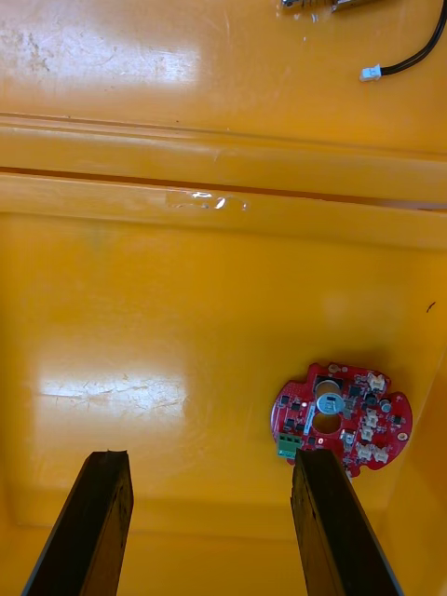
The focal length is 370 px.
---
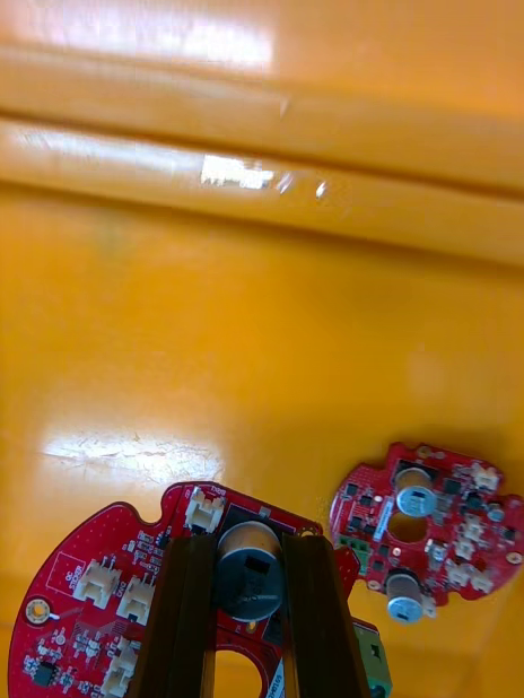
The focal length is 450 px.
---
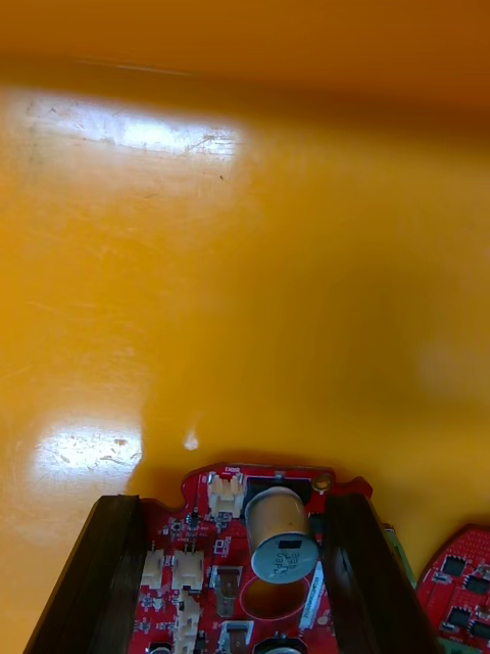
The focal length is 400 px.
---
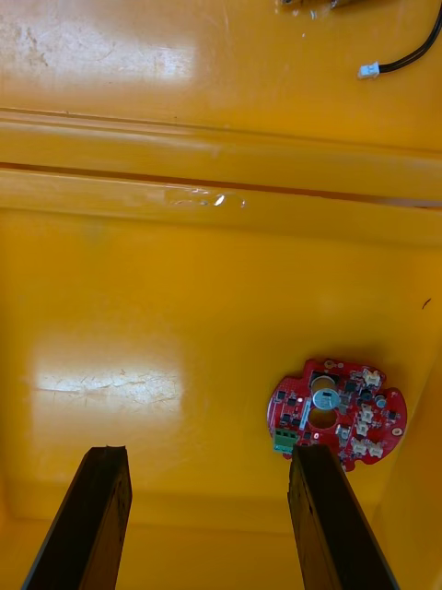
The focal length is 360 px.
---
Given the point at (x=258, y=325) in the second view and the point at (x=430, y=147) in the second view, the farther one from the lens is the point at (x=258, y=325) in the second view.
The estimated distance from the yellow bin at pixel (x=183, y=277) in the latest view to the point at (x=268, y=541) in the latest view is 24.6cm.
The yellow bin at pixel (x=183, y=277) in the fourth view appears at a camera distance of 21.9cm.
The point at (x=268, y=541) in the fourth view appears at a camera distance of 30.3cm.
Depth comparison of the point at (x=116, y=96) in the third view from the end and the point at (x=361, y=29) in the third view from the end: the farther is the point at (x=361, y=29) in the third view from the end.
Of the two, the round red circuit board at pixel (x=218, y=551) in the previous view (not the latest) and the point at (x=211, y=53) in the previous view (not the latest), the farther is the round red circuit board at pixel (x=218, y=551) in the previous view (not the latest).
